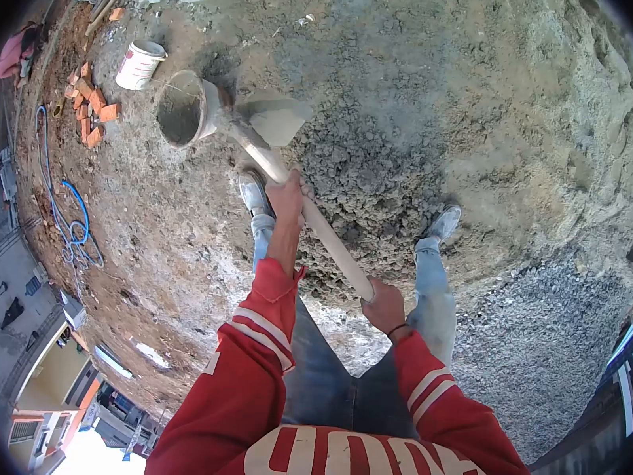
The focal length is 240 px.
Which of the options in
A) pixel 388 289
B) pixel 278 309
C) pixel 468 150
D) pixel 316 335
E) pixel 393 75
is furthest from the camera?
pixel 468 150

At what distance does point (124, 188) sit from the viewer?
109.7cm

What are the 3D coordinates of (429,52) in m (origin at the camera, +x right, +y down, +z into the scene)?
(0.429, -0.708, 0.650)

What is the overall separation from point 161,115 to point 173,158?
31.7 centimetres

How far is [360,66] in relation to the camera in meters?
0.719

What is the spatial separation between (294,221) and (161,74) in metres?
1.045

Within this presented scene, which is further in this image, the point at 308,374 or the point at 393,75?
the point at 393,75

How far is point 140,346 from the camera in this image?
3.162 meters

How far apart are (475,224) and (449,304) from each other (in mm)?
570

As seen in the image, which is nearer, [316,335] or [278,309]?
[278,309]

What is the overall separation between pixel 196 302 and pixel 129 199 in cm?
84.8

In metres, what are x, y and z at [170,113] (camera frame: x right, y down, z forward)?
(-0.555, -0.471, 0.714)

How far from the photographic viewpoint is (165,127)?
703mm

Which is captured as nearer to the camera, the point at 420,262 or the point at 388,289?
the point at 388,289

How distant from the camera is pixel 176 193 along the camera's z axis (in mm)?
1062

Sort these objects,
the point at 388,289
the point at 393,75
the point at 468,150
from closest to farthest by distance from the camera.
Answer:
the point at 388,289 → the point at 393,75 → the point at 468,150

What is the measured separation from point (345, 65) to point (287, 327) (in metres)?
0.857

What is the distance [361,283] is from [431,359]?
21.1 cm

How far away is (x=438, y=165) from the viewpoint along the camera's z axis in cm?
83.4

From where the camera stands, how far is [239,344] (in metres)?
0.309

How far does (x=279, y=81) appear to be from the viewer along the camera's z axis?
75.3 centimetres

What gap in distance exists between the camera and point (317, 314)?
1.365 metres

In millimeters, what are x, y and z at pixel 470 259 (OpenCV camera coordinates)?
(764, 106, 1029)
